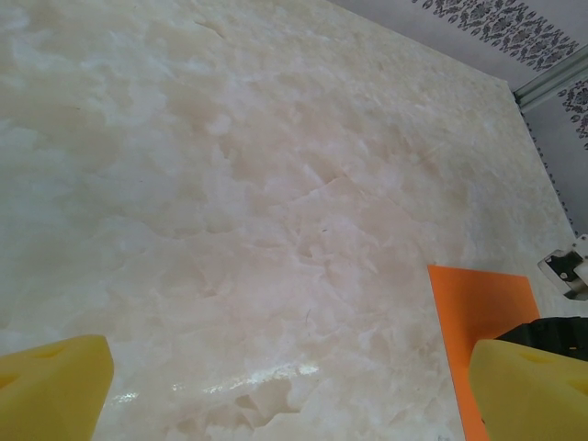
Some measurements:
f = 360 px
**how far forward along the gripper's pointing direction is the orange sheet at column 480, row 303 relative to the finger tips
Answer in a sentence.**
The approach depth from the fingertips to the orange sheet at column 480, row 303 is about 23.8 cm.

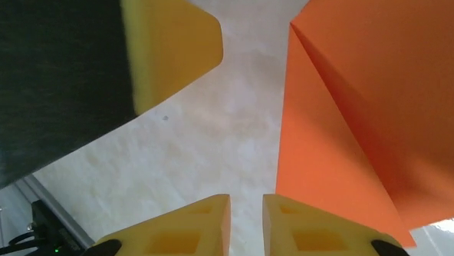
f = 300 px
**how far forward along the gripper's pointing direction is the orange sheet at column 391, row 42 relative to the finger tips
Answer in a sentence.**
The approach depth from the fingertips to the orange sheet at column 391, row 42 is about 4.0 cm.

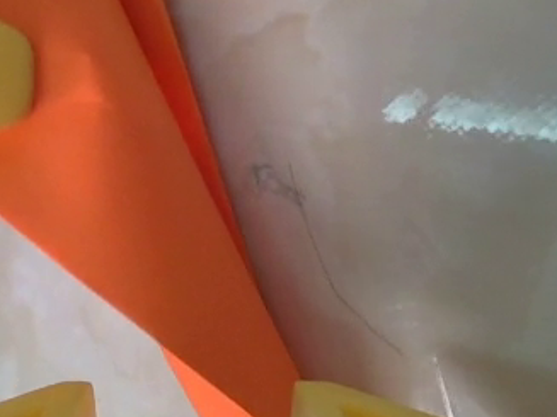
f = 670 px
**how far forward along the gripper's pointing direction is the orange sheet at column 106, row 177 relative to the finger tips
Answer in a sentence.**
The approach depth from the fingertips to the orange sheet at column 106, row 177 is about 3.5 cm.

